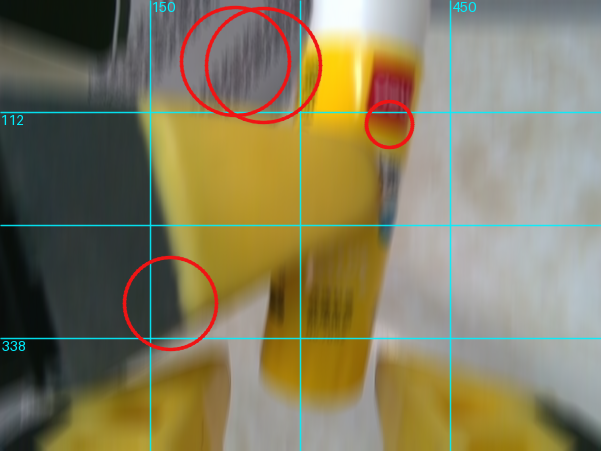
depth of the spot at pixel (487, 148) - 41 cm
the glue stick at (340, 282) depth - 7 cm
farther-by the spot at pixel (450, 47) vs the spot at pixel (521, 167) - 13 cm
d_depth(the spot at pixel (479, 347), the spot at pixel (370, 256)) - 25 cm
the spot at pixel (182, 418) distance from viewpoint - 6 cm
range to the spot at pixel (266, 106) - 72 cm
